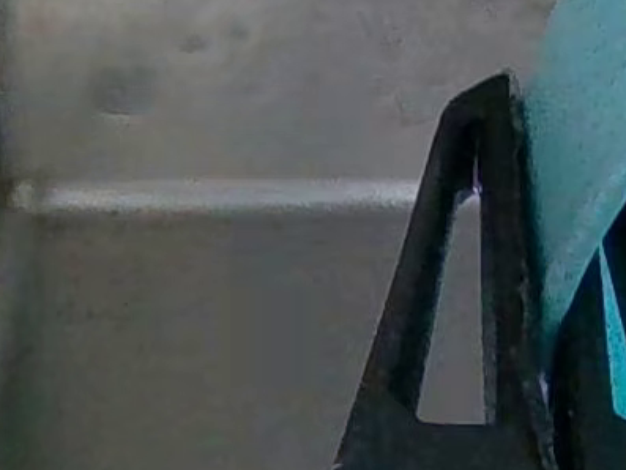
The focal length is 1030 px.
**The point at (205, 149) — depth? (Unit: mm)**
426 mm

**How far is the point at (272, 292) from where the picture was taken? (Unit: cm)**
40.9 cm

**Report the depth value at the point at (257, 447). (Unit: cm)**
35.0 cm

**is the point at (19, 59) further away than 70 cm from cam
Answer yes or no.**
no

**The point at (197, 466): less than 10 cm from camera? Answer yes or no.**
no

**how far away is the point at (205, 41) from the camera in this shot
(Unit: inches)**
15.7 in

